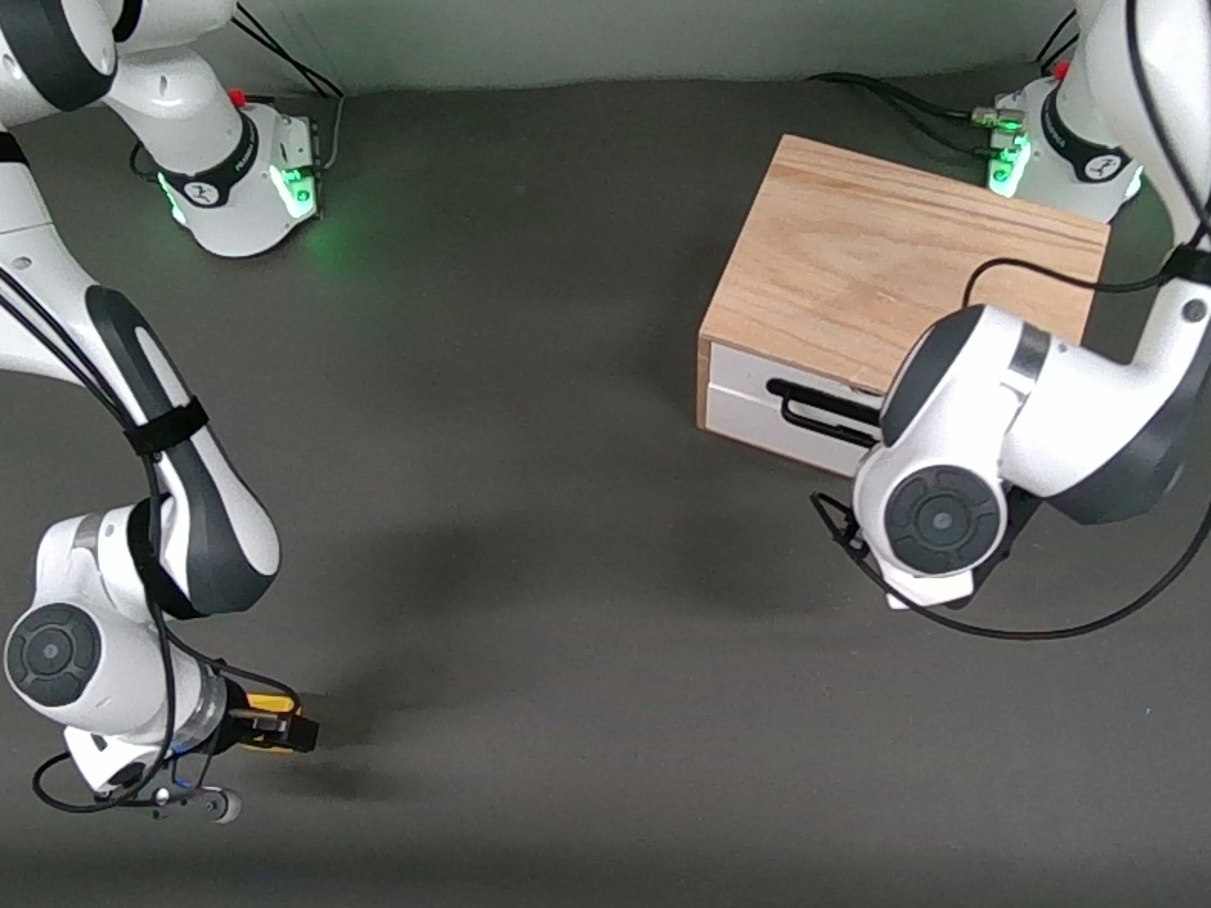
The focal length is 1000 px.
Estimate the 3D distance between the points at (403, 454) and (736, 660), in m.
0.45
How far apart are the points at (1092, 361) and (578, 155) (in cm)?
85.2
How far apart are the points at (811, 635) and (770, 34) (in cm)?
78.1
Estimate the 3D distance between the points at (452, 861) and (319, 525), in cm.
40.2
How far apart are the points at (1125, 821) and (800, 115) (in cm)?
92.7
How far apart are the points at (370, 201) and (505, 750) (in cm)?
72.9
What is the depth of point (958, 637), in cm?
105.7
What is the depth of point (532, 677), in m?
1.07
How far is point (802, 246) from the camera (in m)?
0.99
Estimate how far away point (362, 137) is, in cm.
132.2
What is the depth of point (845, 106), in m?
1.31
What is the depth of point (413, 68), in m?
1.33
